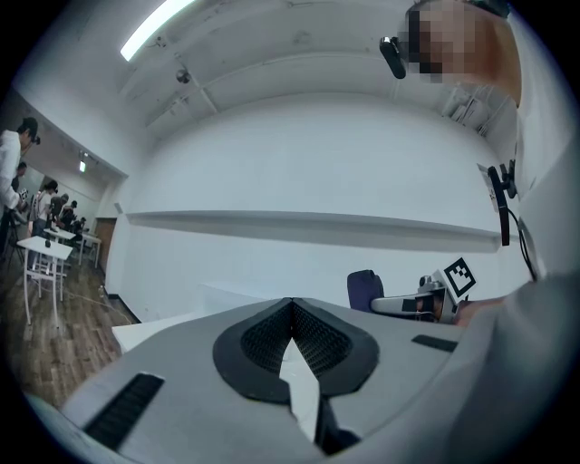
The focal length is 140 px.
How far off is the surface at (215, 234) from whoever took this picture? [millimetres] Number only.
1095
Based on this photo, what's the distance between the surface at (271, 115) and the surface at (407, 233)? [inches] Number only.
65.4
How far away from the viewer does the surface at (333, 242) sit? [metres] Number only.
0.905
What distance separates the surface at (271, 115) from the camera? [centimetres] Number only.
118.0
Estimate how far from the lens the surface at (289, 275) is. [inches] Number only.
35.4
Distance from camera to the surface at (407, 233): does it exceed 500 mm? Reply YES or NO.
YES.
